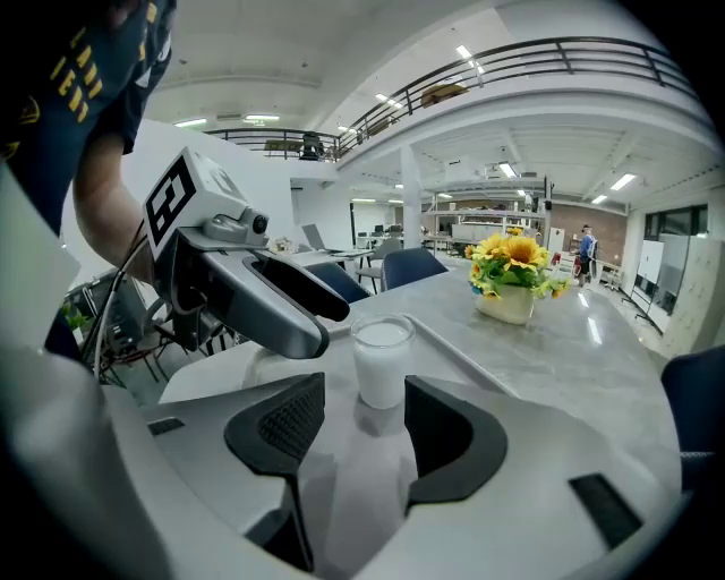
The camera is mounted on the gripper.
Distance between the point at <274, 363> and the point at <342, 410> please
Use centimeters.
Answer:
12.6 cm.
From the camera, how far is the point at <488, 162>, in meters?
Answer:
2.820 m.
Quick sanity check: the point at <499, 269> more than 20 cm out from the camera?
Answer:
Yep.
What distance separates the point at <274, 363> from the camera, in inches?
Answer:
8.6 in.
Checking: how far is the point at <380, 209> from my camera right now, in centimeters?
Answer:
552.3 cm.
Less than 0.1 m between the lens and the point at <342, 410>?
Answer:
Nope.
